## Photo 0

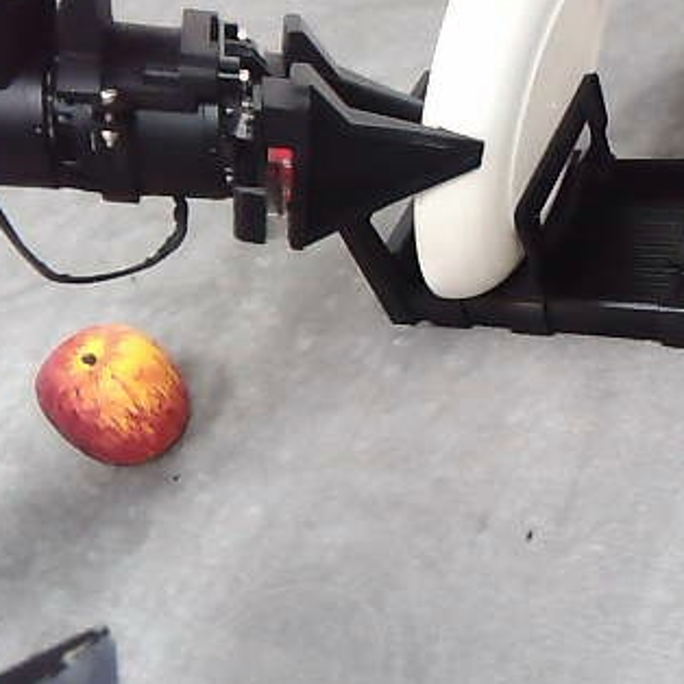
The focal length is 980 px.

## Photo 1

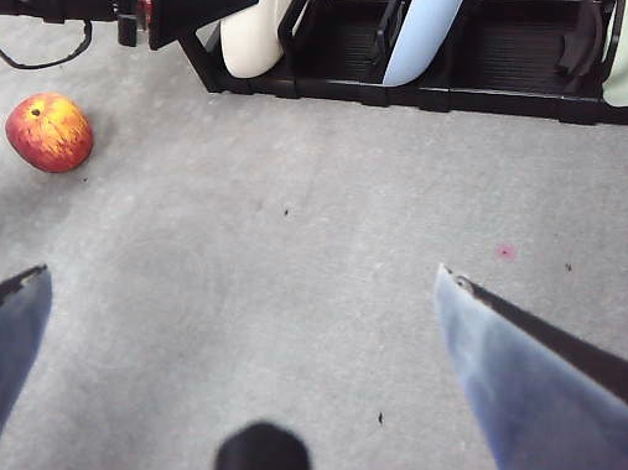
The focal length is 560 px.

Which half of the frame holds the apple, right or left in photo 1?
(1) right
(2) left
(2)
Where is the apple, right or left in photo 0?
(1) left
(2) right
(1)
